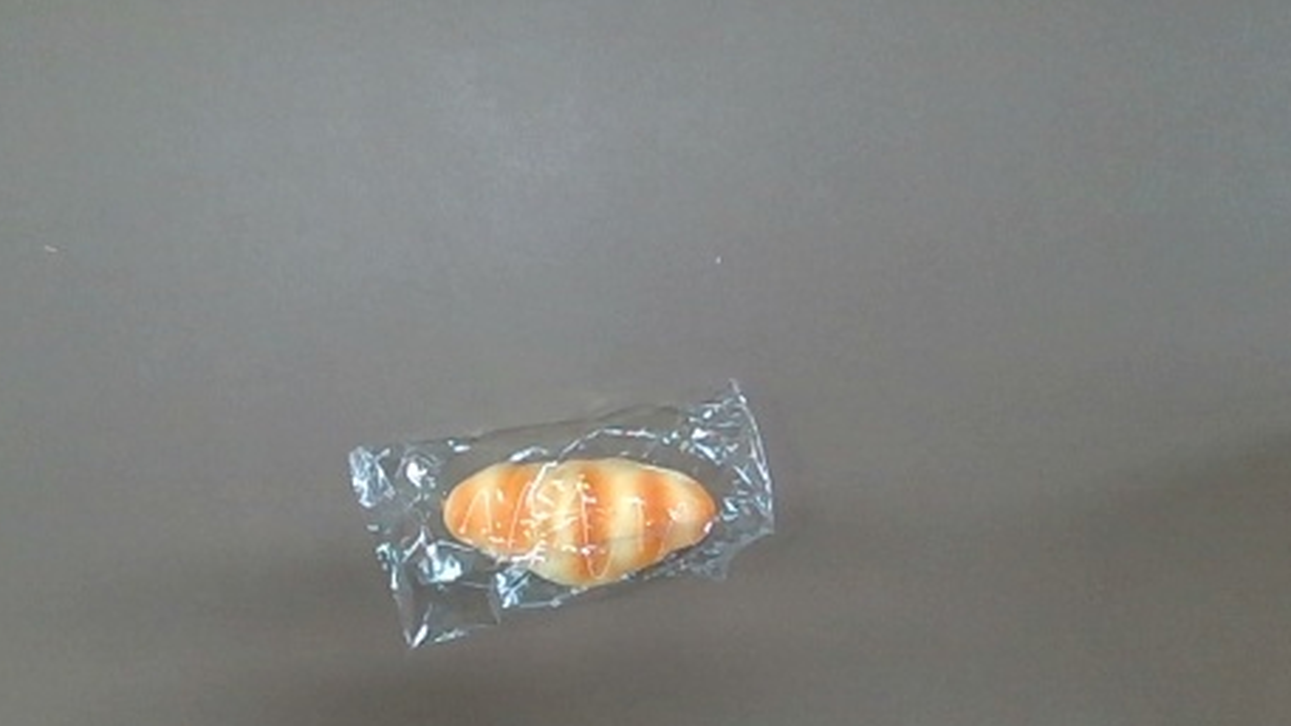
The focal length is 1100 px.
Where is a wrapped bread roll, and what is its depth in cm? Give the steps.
Position in the image: (572, 515)
Edge pixels: (451, 532), (716, 516)
Span in pixels = √((716 − 451)² + (532 − 516)²) = 265 px
Actual span ≈ 13.2 cm
Distance from the camera = focal length × actual span ÷ span in pixels = 1100 × 13.2 ÷ 265 = 54.8 cm
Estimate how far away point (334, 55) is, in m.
0.53
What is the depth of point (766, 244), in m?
0.54
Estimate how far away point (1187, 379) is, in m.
0.55
